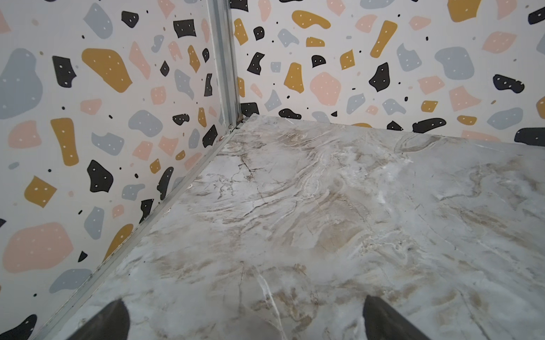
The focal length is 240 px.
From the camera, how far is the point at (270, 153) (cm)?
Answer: 41 cm or so.
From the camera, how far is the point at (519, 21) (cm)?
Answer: 36 cm or so.
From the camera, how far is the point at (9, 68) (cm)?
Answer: 19 cm or so.
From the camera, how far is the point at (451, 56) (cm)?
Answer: 40 cm or so.
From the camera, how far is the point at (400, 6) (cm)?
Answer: 39 cm or so.
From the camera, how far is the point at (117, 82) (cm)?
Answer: 29 cm or so.
